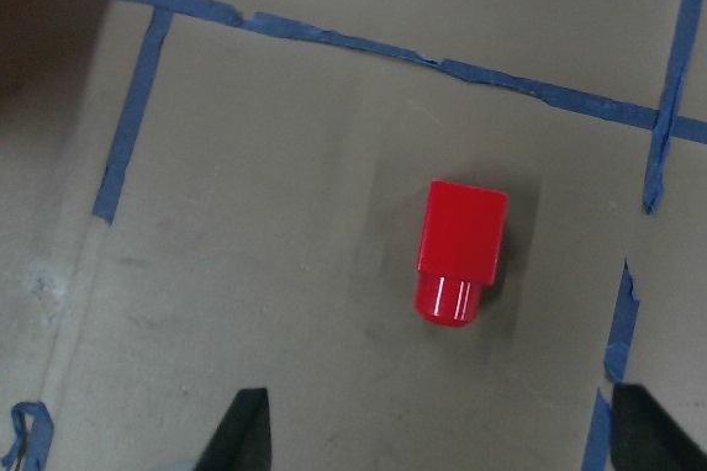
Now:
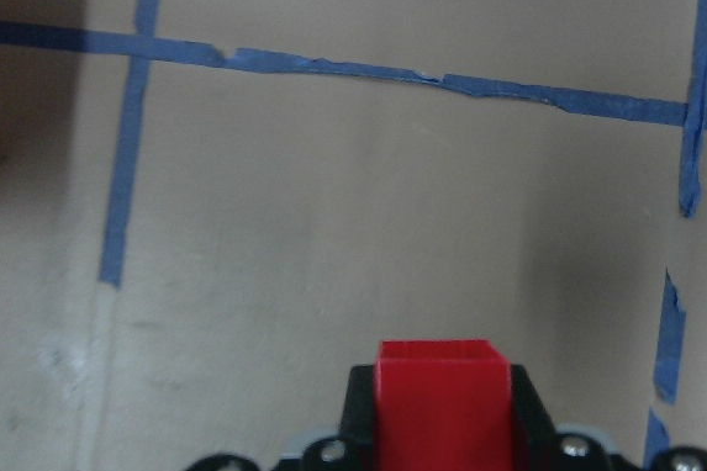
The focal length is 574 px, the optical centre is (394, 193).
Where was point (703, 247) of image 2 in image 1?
[661, 242]
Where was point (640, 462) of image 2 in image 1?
[585, 439]
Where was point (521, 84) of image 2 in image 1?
[511, 76]
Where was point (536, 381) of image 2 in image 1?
[496, 352]
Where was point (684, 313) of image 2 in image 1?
[637, 302]
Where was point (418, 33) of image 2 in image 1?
[423, 20]
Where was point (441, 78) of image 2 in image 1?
[439, 61]
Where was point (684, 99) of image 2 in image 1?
[656, 106]
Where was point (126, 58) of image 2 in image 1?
[151, 8]
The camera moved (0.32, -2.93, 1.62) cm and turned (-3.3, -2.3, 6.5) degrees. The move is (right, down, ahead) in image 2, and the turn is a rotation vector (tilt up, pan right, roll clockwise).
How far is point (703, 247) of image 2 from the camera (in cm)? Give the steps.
Match in image 1: (661, 242)
Lens distortion: small
Corrected for the turn = (661, 242) rotated by (3.3, 2.3, -6.5) degrees = (691, 177)
Parallax in y = 177 - 247 = -70 px
Pixels from centre = 177 - 193 = -16 px
Depth = (focal length * move down - pixels from centre * move ahead) / parallax = (574 * (-2.93) - (-16) * 1.62) / (-70) = (-1681.82 - (-25.92)) / (-70) = -1655.9 / (-70) = 23.7 cm
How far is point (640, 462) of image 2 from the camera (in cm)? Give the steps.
Match in image 1: (585, 439)
Lens distortion: small
Corrected for the turn = (585, 439) rotated by (3.3, 2.3, -6.5) degrees = (631, 380)
Parallax in y = 380 - 462 = -82 px
Pixels from centre = 380 - 193 = 187 px
Depth = (focal length * move down - pixels from centre * move ahead) / parallax = (574 * (-2.93) - 187 * 1.62) / (-82) = (-1681.82 - 302.94) / (-82) = -1984.76 / (-82) = 24.2 cm
